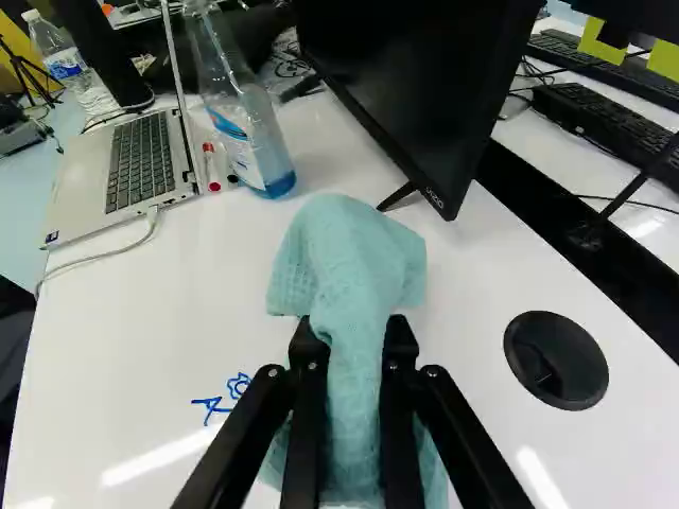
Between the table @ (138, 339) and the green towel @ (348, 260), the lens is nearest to the green towel.
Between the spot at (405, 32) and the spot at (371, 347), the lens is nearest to the spot at (371, 347).
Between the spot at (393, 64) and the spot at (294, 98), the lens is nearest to the spot at (393, 64).
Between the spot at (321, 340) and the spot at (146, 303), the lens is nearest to the spot at (321, 340).
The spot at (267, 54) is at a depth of 607mm.
